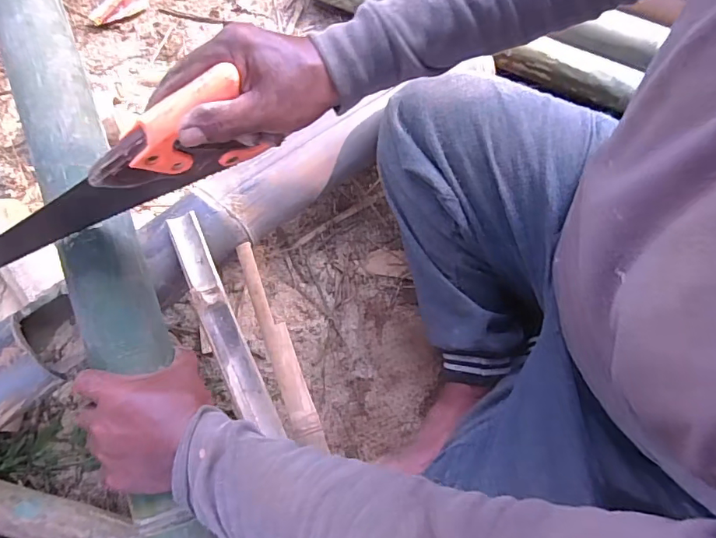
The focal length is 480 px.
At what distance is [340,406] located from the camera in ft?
2.08

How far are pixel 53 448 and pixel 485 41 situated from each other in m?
0.67

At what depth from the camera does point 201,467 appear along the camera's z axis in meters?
0.34

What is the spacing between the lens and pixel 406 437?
63.2 cm

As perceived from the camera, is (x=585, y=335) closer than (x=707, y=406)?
No

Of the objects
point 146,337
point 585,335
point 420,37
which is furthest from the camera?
point 146,337

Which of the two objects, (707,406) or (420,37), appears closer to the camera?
(707,406)

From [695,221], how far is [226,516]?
1.023 ft

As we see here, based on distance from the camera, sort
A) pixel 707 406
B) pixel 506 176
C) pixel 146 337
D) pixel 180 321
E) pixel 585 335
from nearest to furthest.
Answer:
pixel 707 406 < pixel 585 335 < pixel 146 337 < pixel 506 176 < pixel 180 321

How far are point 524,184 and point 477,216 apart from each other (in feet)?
0.19

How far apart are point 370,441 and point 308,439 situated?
0.14 metres

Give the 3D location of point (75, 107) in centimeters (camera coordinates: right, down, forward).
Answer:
(-28.9, -16.5, 45.7)

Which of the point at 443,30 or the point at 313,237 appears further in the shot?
the point at 313,237

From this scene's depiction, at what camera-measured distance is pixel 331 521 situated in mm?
273

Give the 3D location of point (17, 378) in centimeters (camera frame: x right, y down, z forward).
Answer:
(-35.6, 11.5, 47.9)

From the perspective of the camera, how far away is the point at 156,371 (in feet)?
1.39

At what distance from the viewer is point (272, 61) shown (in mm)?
303

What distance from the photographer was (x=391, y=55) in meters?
0.32

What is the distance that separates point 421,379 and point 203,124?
0.46 meters

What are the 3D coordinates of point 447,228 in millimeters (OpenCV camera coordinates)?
(99, -47, 553)

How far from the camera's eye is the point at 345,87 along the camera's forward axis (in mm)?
328

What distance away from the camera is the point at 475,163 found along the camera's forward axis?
51.7cm

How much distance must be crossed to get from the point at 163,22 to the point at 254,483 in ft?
2.38
